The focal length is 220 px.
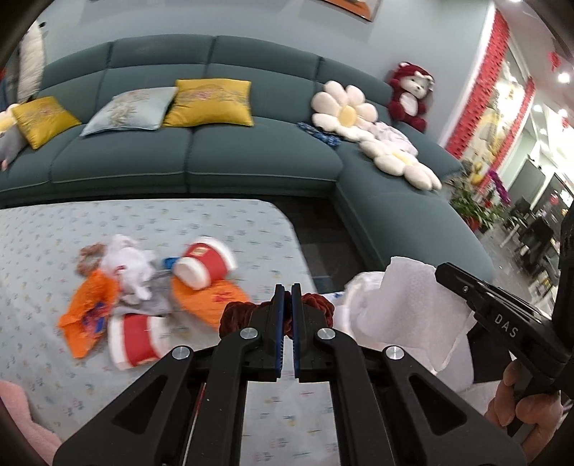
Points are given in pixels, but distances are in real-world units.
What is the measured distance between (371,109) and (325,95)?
38.8 cm

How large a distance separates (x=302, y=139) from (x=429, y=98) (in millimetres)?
1417

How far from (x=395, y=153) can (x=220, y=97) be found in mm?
978

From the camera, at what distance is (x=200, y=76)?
0.992 metres

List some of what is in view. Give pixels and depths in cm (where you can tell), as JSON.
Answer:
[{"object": "teal corner sofa", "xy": [250, 157], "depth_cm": 84.4}, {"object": "dark red velvet scrunchie", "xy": [315, 302]}, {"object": "table", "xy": [143, 219], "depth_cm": 40.0}]

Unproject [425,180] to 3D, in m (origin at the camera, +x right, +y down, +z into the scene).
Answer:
(0.658, -0.249, 0.893)

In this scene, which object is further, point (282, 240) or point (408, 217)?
point (408, 217)

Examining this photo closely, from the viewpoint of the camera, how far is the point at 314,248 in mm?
1113

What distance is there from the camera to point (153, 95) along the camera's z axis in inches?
30.71

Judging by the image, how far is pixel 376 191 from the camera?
2.793 feet

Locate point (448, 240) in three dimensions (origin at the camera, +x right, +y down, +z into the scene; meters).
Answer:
(0.656, 0.032, 0.730)

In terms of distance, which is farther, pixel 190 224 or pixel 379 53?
pixel 379 53

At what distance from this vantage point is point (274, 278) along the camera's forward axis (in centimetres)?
39.0

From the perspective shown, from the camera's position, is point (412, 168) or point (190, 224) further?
point (412, 168)

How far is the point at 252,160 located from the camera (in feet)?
2.780

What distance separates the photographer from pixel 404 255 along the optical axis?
2.161 feet

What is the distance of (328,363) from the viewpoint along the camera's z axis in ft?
0.221

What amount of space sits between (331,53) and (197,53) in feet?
3.136
